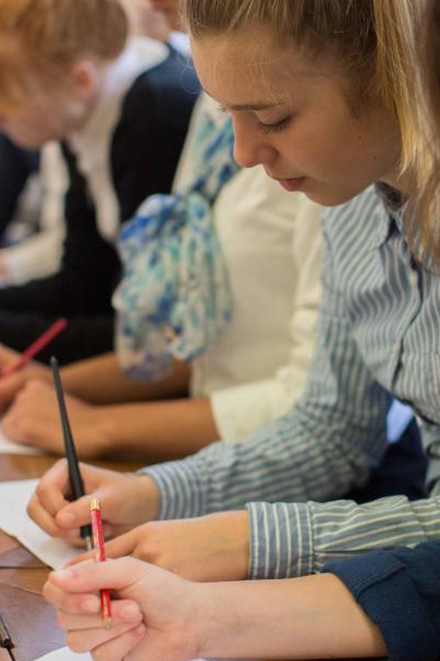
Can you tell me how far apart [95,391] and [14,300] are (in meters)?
0.51

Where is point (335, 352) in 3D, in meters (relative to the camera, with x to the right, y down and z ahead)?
(0.13, 0.03, 1.38)

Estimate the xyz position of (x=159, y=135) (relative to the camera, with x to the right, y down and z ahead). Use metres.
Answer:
(-0.10, -0.31, 1.93)

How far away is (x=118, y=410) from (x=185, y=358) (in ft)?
0.40

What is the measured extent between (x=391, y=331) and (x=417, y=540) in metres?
0.25

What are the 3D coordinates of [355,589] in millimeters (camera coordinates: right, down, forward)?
(110, 210, 964)

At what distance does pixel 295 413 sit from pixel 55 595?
55cm

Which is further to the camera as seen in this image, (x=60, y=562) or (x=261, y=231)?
(x=261, y=231)

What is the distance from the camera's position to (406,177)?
113cm

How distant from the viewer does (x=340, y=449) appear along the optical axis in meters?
1.38

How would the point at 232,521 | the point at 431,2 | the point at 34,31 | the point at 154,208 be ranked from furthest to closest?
the point at 34,31 → the point at 154,208 → the point at 232,521 → the point at 431,2

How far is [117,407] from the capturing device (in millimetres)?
1597

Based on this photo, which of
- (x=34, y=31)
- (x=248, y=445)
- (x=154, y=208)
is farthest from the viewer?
(x=34, y=31)

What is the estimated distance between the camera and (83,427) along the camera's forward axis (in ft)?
4.98

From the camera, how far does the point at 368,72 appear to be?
1065 mm

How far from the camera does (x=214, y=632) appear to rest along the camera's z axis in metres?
0.92

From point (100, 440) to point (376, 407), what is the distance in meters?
0.35

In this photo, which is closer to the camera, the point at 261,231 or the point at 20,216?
the point at 261,231

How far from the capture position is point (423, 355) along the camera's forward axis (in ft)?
3.94

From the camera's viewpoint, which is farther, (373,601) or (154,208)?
(154,208)

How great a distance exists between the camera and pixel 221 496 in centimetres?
130

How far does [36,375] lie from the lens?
176cm

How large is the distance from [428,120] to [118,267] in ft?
4.39
